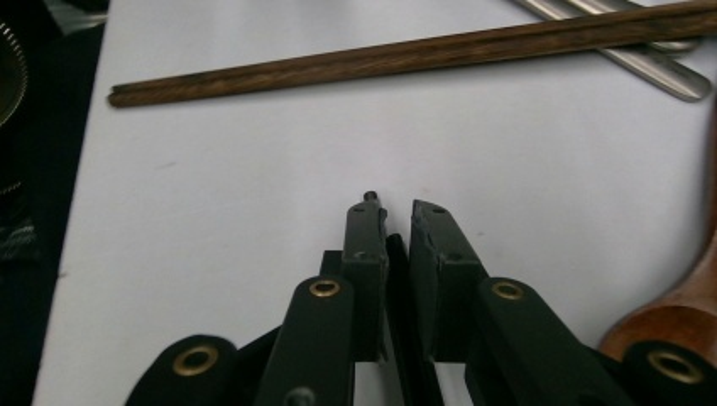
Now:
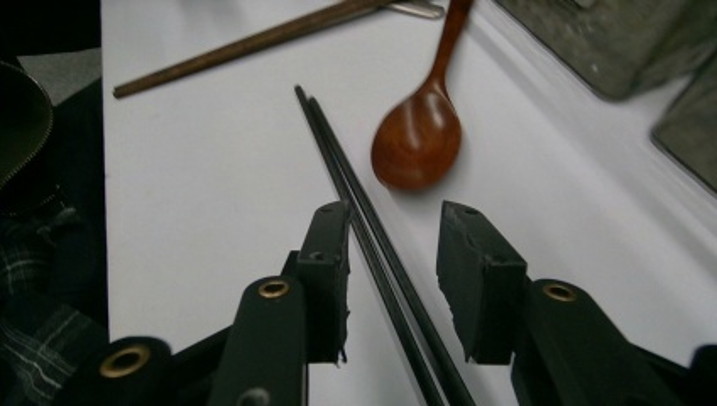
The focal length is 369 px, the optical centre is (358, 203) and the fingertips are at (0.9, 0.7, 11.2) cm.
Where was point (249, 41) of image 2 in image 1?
[356, 62]
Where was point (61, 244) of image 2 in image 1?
[8, 281]
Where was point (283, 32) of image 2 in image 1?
[417, 60]
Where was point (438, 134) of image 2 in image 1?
out of view
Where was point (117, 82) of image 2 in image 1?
[120, 80]
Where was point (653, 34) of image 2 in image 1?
out of view
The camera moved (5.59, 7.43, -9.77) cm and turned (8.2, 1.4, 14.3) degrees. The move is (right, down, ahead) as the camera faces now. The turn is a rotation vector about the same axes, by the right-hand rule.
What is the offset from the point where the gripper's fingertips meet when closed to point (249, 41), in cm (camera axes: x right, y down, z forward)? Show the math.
In image 1: (356, 62)
Lens distortion: small
Without the rotation = (356, 62) rotated by (-8.2, -1.4, -14.3) degrees = (320, 125)
Shift in y = 125 - 41 = 84 px
Pixels from centre = 125 - 203 = -78 px
Depth = (focal length × move down - pixels from centre × move ahead) / shift = (369 × 7.43 - (-78) × (-9.77)) / 84 = (2741.67 - 762.06) / 84 = 1979.61 / 84 = 23.6 cm
Right of the camera = (x - centre x) × depth / focal length = (249 - 358) × 23.6 / 369 = -7.0 cm
Down from the camera = (y - centre y) × depth / focal length = (41 - 203) × 23.6 / 369 = -10.4 cm
Offset = (right, down, depth) - fingertips = (-7.0, -10.4, 23.6) - (0.9, 0.7, 11.2) = (-7.9, -11.1, 12.4) cm
Is that point where the fingertips would close? no
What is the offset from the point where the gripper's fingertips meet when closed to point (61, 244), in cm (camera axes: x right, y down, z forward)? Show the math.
In image 1: (8, 281)
Lens distortion: small
Without the rotation = (8, 281) rotated by (-8.2, -1.4, -14.3) degrees = (8, 435)
Shift in y = 435 - 244 = 191 px
Pixels from centre = 435 - 203 = 232 px
Depth = (focal length × move down - pixels from centre × move ahead) / shift = (369 × 7.43 - 232 × (-9.77)) / 191 = (2741.67 - (-2266.64)) / 191 = 5008.31 / 191 = 26.2 cm
Right of the camera ≈ -21.3 cm
Down from the camera ≈ 3.0 cm
Offset = (right, down, depth) - fingertips = (-21.3, 3.0, 26.2) - (0.9, 0.7, 11.2) = (-22.2, 2.3, 15.0) cm
Is that point where the fingertips would close? no
